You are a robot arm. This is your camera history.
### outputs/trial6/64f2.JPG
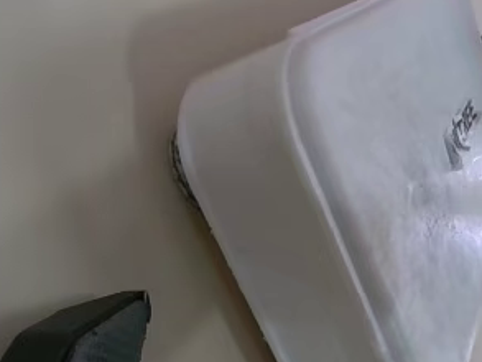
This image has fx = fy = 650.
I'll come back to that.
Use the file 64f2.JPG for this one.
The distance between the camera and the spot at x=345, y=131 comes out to 11.1 centimetres.
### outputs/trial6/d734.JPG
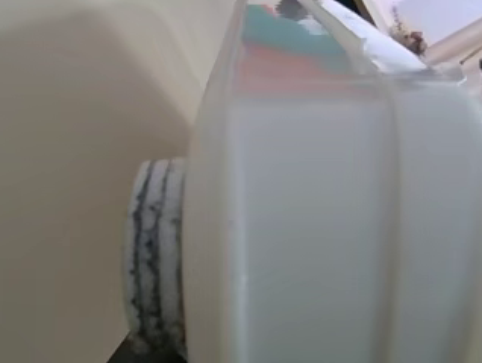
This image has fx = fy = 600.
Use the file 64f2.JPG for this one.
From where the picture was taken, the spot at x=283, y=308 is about 11.6 centimetres away.
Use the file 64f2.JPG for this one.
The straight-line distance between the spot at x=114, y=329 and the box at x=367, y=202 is 4.9 centimetres.
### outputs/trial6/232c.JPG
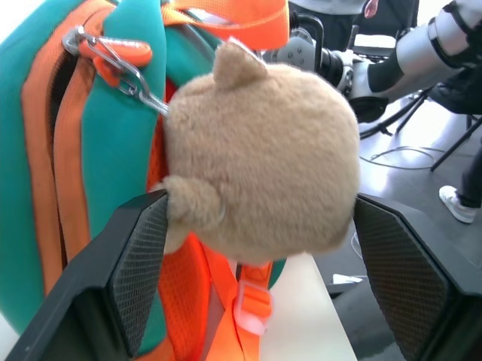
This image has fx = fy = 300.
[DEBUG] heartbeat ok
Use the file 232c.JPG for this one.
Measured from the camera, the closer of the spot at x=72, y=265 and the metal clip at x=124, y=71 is the spot at x=72, y=265.
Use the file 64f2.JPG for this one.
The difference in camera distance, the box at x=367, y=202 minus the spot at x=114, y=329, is 2.7 centimetres.
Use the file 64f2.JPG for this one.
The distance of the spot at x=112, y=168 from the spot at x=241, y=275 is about 2.9 centimetres.
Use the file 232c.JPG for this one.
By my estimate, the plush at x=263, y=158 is 9.4 centimetres from the camera.
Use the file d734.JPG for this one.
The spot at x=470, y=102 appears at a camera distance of 6.2 centimetres.
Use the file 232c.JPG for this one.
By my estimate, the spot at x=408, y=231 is 7.2 centimetres from the camera.
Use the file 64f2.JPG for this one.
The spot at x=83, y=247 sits 10.2 centimetres from the camera.
